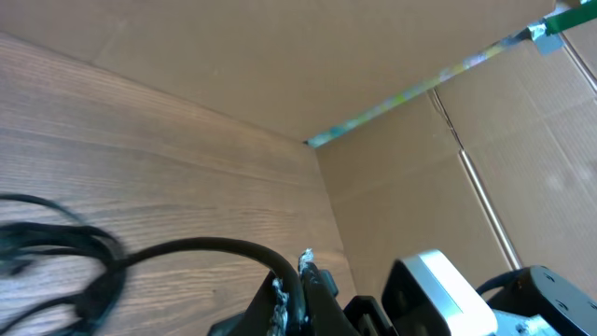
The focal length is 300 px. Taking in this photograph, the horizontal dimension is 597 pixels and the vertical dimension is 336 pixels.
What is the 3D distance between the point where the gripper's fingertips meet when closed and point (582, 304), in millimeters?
197

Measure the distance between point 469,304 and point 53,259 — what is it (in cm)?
47.2

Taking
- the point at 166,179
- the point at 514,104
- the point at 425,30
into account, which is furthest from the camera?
the point at 514,104

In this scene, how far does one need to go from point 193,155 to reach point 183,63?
188mm

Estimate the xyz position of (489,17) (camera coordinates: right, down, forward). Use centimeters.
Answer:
(44.7, -35.7, 70.7)

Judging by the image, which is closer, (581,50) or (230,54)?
(230,54)

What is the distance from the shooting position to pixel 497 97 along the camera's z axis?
80.5 cm

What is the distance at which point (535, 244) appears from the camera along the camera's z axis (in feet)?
2.345

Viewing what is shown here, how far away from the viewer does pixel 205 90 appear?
69.1cm

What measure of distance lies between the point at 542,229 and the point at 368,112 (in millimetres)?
561

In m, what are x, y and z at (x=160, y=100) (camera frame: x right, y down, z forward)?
(-0.295, -0.145, 0.641)

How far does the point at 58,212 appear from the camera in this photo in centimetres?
41.2

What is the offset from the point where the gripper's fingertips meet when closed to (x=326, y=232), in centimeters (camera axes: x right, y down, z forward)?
(8.4, 16.8, 86.2)

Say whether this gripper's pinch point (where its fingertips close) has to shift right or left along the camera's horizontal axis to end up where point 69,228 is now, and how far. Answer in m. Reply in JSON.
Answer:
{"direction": "left", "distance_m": 0.317}

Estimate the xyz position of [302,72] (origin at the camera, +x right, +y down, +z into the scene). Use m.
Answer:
(0.007, -0.229, 0.721)

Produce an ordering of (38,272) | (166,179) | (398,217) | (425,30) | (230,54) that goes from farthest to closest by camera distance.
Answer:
(398,217) → (425,30) → (230,54) → (166,179) → (38,272)

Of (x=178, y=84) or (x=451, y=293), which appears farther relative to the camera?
(x=178, y=84)

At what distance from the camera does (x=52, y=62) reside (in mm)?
490

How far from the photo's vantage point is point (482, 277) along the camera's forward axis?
76.7cm

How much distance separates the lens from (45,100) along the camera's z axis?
458mm

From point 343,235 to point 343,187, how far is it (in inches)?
6.43

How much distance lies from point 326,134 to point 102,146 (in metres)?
0.732

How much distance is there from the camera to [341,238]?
102.0 cm

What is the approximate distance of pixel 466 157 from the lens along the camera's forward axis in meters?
0.829

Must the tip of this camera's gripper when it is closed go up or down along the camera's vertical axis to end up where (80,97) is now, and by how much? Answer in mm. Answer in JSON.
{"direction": "up", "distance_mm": 153}

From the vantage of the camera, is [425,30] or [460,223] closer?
[425,30]

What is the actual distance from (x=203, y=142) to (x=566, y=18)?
2.998 ft
